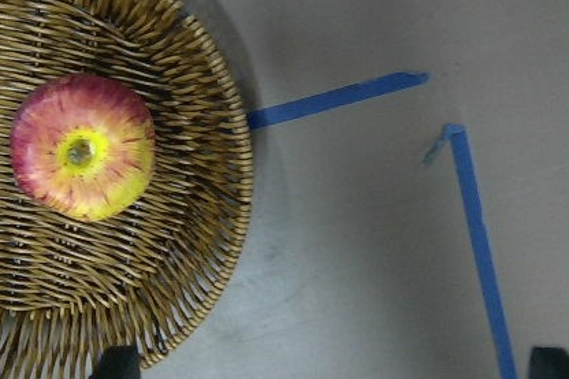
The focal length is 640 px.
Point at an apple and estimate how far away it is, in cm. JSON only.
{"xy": [82, 129], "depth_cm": 29.2}
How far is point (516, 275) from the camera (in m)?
0.39
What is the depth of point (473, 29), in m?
0.35
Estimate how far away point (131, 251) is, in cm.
37.2
